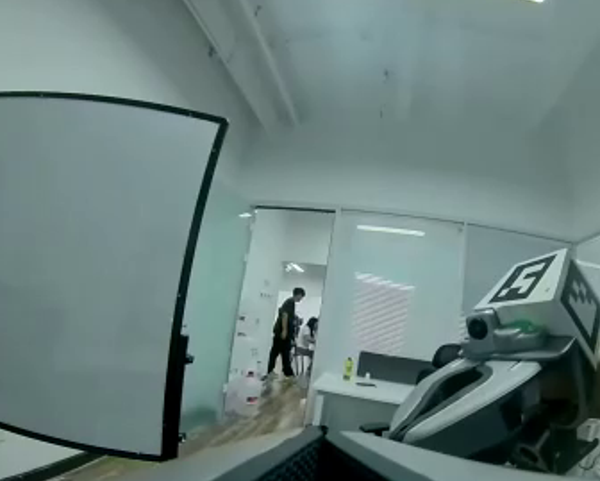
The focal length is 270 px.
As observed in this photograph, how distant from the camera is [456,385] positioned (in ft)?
0.495

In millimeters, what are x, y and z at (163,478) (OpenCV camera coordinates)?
(-44, 69, 58)

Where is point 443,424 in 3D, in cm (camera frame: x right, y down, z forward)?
(7.5, 9.2, 10.6)

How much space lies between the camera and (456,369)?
16.3cm

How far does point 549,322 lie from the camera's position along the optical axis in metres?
0.126

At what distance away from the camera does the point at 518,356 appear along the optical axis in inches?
5.08

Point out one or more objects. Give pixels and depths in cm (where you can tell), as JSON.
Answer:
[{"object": "marker cube", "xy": [533, 281], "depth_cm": 15.5}, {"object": "whiteboard", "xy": [36, 276]}, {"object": "person", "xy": [288, 329]}]

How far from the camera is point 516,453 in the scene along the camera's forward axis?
0.107m

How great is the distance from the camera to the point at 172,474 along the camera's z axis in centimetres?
6.0

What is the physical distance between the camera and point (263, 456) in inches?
2.89

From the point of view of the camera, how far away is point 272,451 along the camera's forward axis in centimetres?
7.8
